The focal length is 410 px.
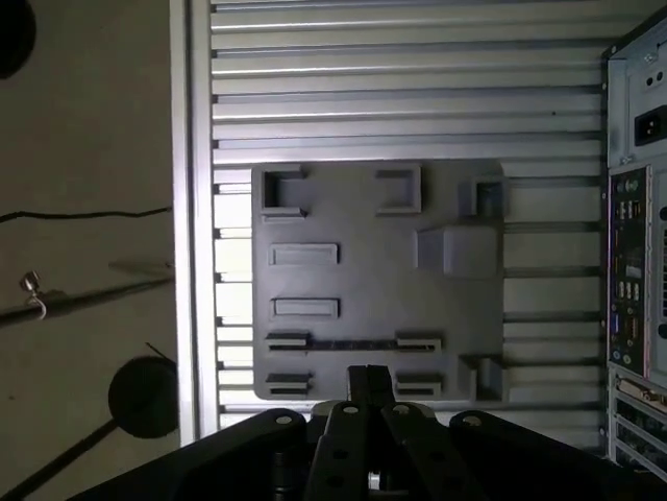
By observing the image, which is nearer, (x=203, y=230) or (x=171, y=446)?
(x=203, y=230)

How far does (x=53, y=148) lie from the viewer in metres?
1.171

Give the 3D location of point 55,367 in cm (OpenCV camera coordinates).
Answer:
(-81.2, 32.9, 118.7)

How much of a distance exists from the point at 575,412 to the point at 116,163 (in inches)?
48.20

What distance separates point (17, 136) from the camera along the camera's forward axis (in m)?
1.176

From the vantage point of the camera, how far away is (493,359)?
1.138 ft

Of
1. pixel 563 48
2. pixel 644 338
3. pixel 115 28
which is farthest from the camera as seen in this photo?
pixel 115 28

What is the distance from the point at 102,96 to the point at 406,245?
1166 millimetres

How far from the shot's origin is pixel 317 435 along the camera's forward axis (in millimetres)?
115

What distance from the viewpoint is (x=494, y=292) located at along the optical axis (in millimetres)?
354

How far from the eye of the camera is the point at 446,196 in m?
0.352

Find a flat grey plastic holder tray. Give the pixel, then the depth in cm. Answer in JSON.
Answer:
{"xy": [364, 276], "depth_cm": 35.4}

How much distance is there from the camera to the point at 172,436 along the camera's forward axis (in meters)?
1.174

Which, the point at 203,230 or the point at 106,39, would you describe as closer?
the point at 203,230

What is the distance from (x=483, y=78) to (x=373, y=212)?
0.150 meters

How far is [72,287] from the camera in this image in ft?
3.880

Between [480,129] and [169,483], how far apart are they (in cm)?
35.1

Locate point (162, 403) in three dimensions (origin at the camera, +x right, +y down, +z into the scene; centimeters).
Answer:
(-49.2, 42.4, 117.0)
